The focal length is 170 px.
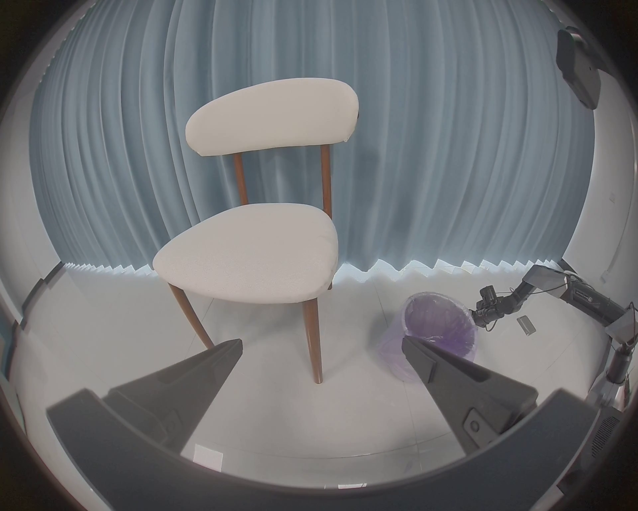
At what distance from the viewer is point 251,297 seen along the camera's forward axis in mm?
227

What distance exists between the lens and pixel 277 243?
1.046 feet

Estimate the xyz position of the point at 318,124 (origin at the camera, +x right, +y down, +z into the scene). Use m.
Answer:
(-0.001, -0.316, 0.355)

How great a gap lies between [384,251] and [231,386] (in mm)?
876

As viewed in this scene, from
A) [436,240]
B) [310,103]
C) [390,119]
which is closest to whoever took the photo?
[310,103]

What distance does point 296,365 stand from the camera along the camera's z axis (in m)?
0.52

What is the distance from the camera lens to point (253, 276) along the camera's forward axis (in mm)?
248

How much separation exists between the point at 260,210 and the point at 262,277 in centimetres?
29.2

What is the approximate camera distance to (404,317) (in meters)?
0.41

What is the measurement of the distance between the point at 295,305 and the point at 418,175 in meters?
0.74

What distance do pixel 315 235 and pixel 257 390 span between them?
1.688ft

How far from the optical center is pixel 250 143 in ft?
1.34

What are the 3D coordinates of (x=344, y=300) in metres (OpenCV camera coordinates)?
(0.112, 0.198, 0.745)

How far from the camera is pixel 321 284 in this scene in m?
0.25

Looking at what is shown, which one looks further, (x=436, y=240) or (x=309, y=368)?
(x=436, y=240)

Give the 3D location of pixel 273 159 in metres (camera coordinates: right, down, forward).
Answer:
(-0.158, -0.336, 0.547)

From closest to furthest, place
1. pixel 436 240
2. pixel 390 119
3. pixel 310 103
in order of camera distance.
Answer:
pixel 310 103
pixel 390 119
pixel 436 240

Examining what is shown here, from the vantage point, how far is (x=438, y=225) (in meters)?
0.73

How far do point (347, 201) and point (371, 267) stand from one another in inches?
14.54

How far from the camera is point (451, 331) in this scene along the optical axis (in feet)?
1.35

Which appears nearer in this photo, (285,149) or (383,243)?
(285,149)

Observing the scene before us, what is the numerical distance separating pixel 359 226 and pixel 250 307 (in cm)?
60.0
